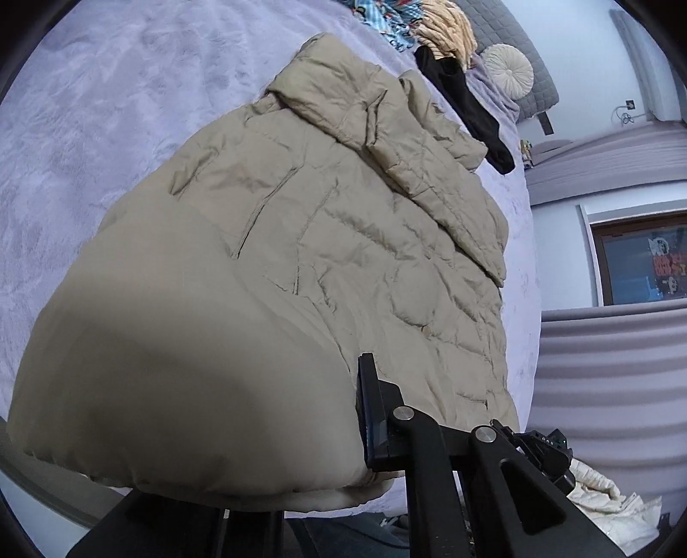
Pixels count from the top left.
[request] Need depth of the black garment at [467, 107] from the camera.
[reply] 58.3 cm
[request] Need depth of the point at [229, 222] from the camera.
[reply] 16.0 cm
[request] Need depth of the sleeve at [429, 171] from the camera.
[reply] 33.5 cm
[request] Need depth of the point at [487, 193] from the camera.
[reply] 45.3 cm
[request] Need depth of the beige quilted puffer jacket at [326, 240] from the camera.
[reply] 21.0 cm
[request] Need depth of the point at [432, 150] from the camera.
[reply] 34.8 cm
